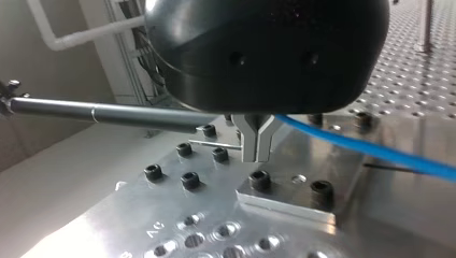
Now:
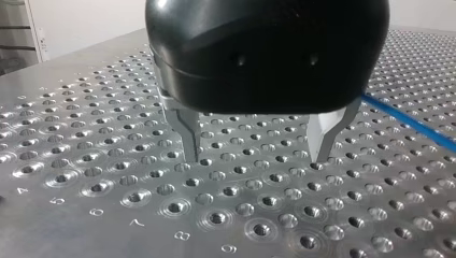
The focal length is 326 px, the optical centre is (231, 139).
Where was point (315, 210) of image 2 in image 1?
out of view
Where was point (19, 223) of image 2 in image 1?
[421, 136]
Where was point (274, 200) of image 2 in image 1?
out of view
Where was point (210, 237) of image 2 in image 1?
out of view
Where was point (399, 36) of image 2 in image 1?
out of view
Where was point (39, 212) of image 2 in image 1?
[428, 130]
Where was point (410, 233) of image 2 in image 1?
out of view
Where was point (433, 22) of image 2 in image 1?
out of view
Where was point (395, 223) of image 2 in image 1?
out of view
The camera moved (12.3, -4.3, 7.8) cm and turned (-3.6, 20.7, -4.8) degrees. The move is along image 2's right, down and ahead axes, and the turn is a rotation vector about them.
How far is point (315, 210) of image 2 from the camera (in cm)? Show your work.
Match in image 1: out of view, so can't triangulate
Depth by eye ≈ 15.5 cm
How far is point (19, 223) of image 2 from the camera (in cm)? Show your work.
Match in image 1: (421, 136)
Lens distortion: small
Without the rotation = (421, 136) rotated by (3.6, -20.7, 4.8) degrees = (286, 126)
Shift in x = 286 - 19 = 267 px
Pixels from centre = 286 - 231 = 55 px
Depth = (focal length * move right - pixels from centre * move ahead) / shift = (326 * 12.3 - 55 * 7.8) / 267 = (4009.8 - 429) / 267 = 3580.8 / 267 = 13.4 cm
